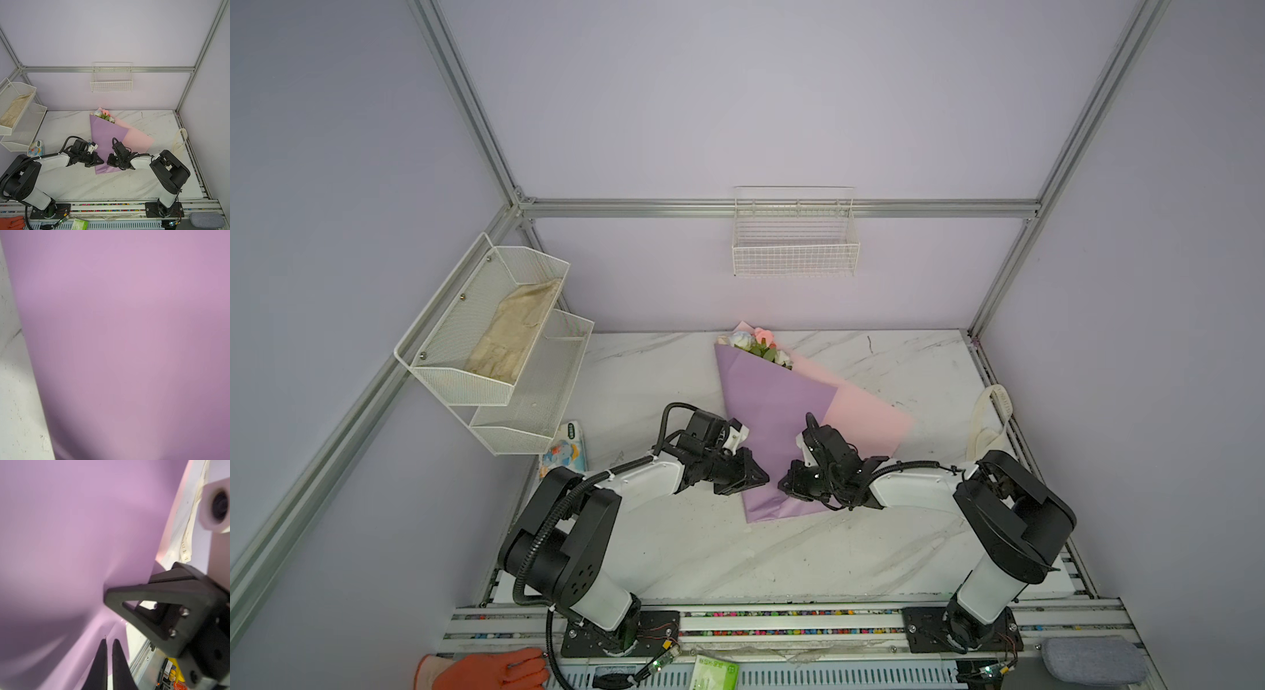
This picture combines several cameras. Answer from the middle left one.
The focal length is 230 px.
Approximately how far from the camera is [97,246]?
70 millimetres

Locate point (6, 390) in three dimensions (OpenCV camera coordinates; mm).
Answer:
(-115, 49, 270)

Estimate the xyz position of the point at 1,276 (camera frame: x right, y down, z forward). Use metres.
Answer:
(-0.105, -0.059, 0.245)

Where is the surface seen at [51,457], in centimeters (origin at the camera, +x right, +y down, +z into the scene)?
(-5.4, 9.3, 20.3)

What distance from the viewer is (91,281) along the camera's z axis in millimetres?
73

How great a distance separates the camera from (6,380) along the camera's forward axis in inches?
10.50

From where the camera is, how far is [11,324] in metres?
0.239

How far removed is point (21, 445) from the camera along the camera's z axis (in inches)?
10.05

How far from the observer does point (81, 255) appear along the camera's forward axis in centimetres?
7.5

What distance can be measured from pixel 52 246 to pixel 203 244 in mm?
54

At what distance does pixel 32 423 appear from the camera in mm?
226

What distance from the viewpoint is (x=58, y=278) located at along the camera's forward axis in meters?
0.085

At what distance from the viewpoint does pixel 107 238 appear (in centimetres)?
6.7
